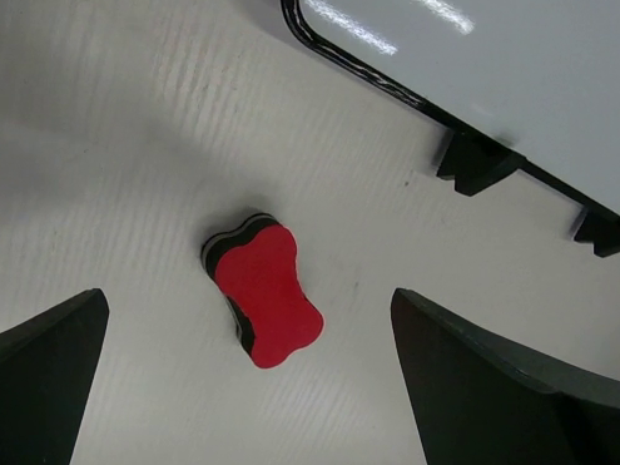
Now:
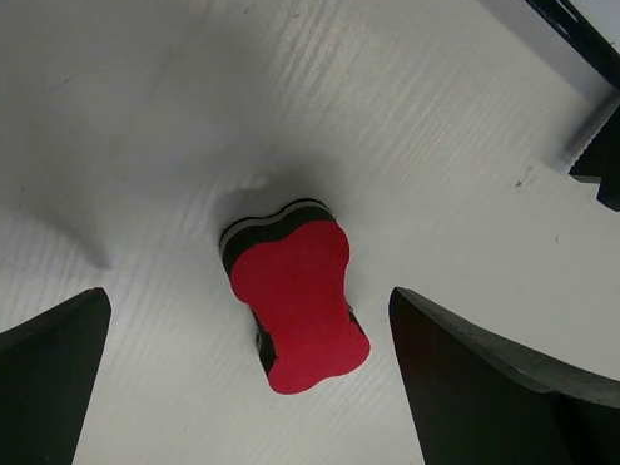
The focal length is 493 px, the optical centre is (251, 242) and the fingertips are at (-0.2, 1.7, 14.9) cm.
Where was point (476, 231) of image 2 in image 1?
[384, 221]
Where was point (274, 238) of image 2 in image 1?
[242, 243]
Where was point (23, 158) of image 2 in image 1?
[47, 205]
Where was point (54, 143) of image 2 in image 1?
[71, 193]
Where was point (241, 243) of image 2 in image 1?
[218, 251]
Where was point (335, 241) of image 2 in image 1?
[286, 241]
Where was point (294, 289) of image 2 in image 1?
[262, 279]
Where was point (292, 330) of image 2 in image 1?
[264, 313]
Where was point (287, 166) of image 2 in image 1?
[242, 191]
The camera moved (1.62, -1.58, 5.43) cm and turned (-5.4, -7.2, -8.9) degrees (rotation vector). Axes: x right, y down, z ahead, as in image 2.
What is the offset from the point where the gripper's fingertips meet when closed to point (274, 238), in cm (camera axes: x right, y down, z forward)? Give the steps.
In image 1: (242, 243)
Lens distortion: small
With the camera's turn undone = (242, 243) rotated by (5.4, 7.2, 8.9) degrees = (308, 200)
Parallax in y = 200 − 238 = -38 px
Pixels from centre = 200 − 242 = -42 px
Depth = (focal length × move down − pixels from centre × move ahead) / parallax = (493 × (-1.58) − (-42) × 5.43) / (-38) = (-778.94 − (-228.06)) / (-38) = -550.88 / (-38) = 14.5 cm
Right of the camera = (x − centre x) × depth / focal length = (274 − 251) × 14.5 / 493 = 0.7 cm
Down from the camera = (y − centre y) × depth / focal length = (238 − 242) × 14.5 / 493 = -0.1 cm
Offset = (right, down, depth) − fingertips = (0.7, -0.1, 14.5) − (-0.2, 1.7, 14.9) = (0.9, -1.8, -0.4) cm
Would closing now pinch that exact spot? maybe
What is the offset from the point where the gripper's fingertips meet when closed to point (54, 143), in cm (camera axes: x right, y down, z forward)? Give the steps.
In image 1: (71, 193)
Lens distortion: small
With the camera's turn undone = (71, 193) rotated by (5.4, 7.2, 8.9) degrees = (149, 126)
Parallax in x = 149 − 54 = 95 px
Pixels from centre = 149 − 251 = -102 px
Depth = (focal length × move right − pixels from centre × move ahead) / parallax = (493 × 1.62 − (-102) × 5.43) / 95 = (798.66 − (-553.86)) / 95 = 1352.52 / 95 = 14.2 cm
Right of the camera = (x − centre x) × depth / focal length = (54 − 251) × 14.2 / 493 = -5.7 cm
Down from the camera = (y − centre y) × depth / focal length = (143 − 242) × 14.2 / 493 = -2.9 cm
Offset = (right, down, depth) − fingertips = (-5.7, -2.9, 14.2) − (-0.2, 1.7, 14.9) = (-5.5, -4.6, -0.7) cm
Would closing now pinch that exact spot? no
